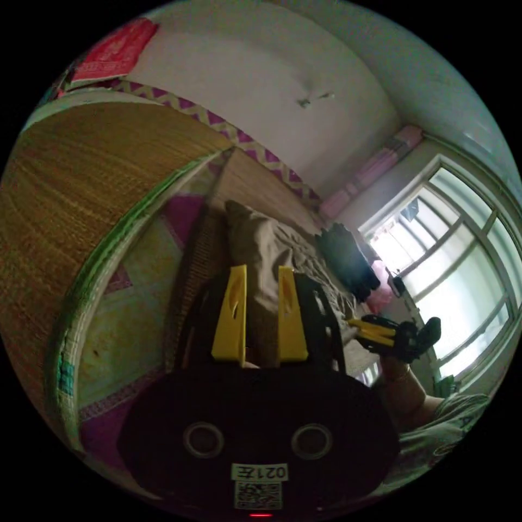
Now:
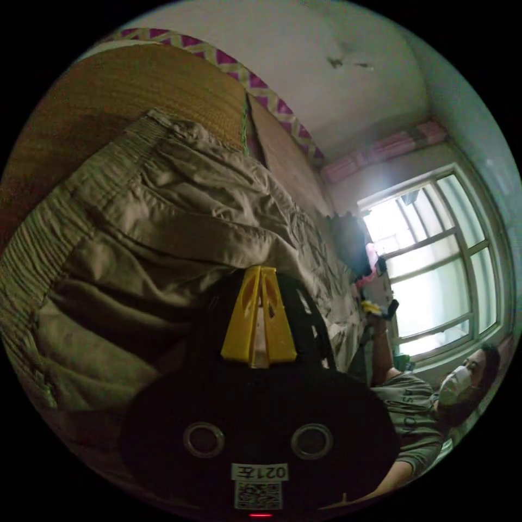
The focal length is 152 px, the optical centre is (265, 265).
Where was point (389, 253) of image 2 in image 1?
[403, 270]
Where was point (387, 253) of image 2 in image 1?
[402, 271]
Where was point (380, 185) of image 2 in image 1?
[376, 206]
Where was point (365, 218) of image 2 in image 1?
[370, 242]
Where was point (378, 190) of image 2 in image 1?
[375, 211]
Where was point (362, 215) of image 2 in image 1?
[366, 239]
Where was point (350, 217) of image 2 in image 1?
[341, 230]
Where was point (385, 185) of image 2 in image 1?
[381, 204]
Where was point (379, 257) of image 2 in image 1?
[394, 277]
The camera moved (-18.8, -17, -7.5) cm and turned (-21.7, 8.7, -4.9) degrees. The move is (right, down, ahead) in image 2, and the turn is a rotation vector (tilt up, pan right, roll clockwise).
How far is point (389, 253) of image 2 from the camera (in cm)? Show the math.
Match in image 1: (403, 270)
Lens distortion: too large to triangulate
Depth: about 141.7 cm
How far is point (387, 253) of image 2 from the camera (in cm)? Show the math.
Match in image 1: (402, 271)
Lens distortion: too large to triangulate
Depth: about 142.6 cm
